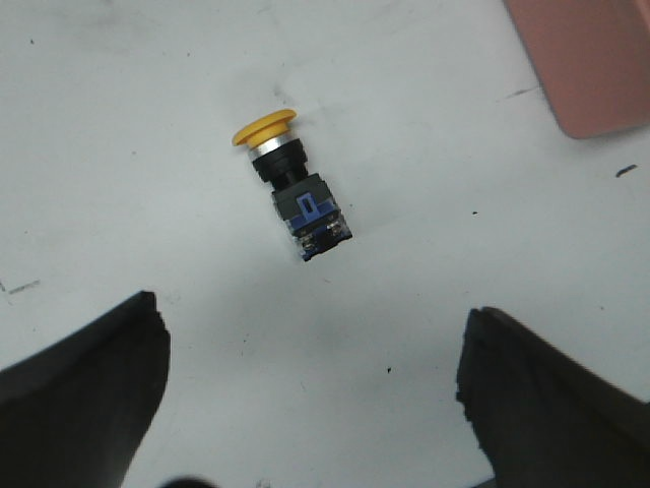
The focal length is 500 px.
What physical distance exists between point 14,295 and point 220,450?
0.14m

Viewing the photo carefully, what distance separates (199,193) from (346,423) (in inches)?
6.13

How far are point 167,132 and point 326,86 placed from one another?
0.10 metres

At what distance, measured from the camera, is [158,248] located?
0.28m

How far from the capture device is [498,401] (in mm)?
98

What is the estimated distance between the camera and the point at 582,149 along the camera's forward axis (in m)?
0.31

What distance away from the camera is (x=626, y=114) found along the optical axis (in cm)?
25.5

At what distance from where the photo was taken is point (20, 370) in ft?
0.25

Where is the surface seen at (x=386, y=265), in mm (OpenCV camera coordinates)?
(36, 26, 294)

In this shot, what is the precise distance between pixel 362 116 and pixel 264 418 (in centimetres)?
18.3

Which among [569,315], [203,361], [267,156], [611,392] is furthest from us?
[569,315]

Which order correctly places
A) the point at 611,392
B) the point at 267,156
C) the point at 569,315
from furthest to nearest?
1. the point at 569,315
2. the point at 267,156
3. the point at 611,392

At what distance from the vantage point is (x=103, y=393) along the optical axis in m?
0.09

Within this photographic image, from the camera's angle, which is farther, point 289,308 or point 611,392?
point 289,308

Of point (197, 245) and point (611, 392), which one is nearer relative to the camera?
point (611, 392)

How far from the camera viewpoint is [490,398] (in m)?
0.10

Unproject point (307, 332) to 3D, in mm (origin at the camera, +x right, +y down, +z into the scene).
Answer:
(-11, 64, 287)

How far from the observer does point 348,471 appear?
0.928ft

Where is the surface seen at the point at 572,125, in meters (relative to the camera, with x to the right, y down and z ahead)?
(0.147, -0.057, 0.300)

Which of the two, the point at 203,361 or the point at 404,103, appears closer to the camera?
the point at 203,361

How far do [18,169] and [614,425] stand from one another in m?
0.30

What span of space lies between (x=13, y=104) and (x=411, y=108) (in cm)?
22.8

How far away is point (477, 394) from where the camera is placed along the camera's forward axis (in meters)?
0.10
